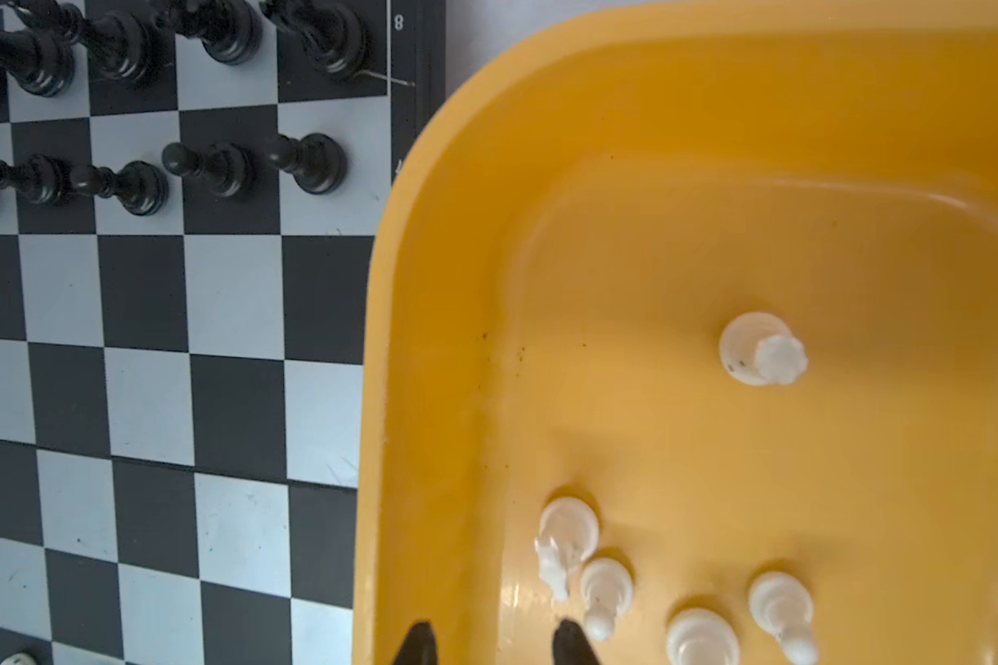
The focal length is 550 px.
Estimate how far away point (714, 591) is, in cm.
15.8
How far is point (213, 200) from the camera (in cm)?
17.0
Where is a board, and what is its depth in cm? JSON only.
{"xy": [70, 388], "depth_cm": 19.4}
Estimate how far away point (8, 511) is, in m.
0.21
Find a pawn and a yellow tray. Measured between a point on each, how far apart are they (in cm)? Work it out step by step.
Pawn: at (310, 159), depth ≈ 14.6 cm
Yellow tray: at (986, 179), depth ≈ 12.5 cm
Gap in the image plane ≈ 16.1 cm
Depth gap = 14.6 - 12.5 = 2.1 cm
Total distance = √(gap in the image plane² + depth gap²) = √(16.1² + 2.1²) = 16.2 cm
